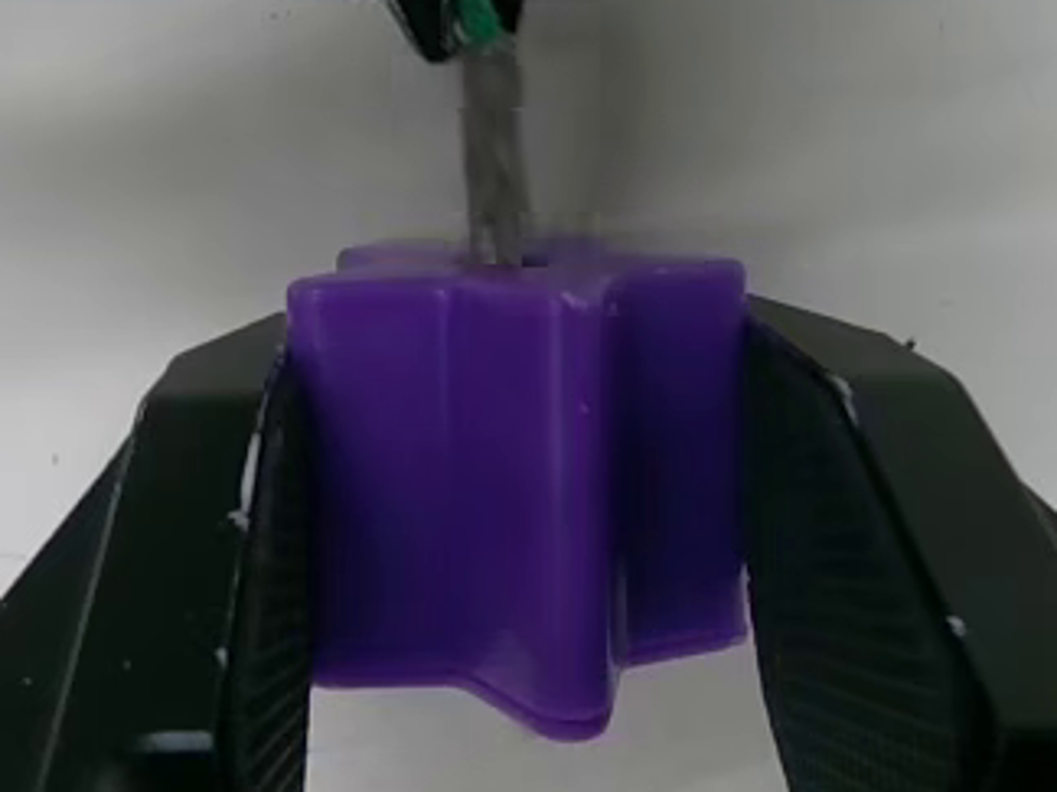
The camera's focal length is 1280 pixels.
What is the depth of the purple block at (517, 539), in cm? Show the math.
Actual size ~ 2.9 cm
Edge pixels: (517, 268), (517, 721)
Size in the image = 721 - 268 = 453 px
Depth = focal length * actual size / size in the image = 1280 * 2.9 / 453 = 8.2 cm
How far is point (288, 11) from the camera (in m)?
0.10
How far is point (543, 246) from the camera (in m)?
0.10
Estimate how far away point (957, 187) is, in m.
0.11
